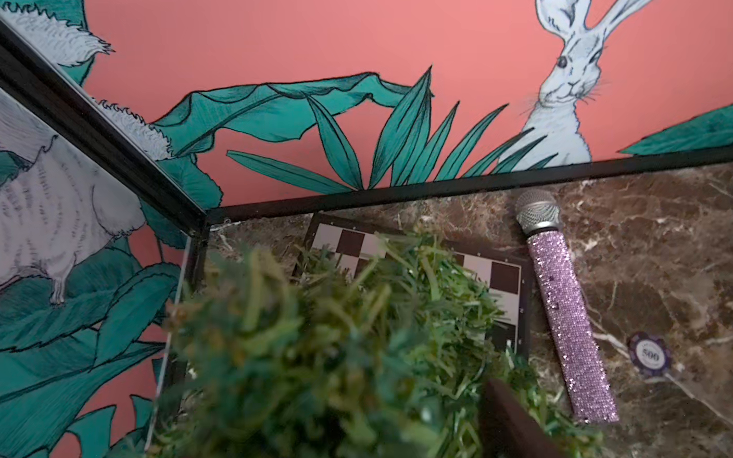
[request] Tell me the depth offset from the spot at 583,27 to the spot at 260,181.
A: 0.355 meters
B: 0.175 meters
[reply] B: 0.175 meters
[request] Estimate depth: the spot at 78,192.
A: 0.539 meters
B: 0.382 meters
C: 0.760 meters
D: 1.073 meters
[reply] B: 0.382 meters
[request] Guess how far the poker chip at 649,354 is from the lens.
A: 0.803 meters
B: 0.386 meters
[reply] B: 0.386 meters
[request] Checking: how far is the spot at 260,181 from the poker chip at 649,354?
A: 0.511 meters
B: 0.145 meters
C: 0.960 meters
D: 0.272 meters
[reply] A: 0.511 meters
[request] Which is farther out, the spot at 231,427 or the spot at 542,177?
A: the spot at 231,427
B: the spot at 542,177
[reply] B: the spot at 542,177
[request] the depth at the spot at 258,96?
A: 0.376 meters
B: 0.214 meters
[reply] A: 0.376 meters
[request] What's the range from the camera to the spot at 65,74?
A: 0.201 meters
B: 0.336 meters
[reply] B: 0.336 meters
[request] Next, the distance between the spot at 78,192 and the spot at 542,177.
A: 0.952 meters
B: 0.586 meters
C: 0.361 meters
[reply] B: 0.586 meters
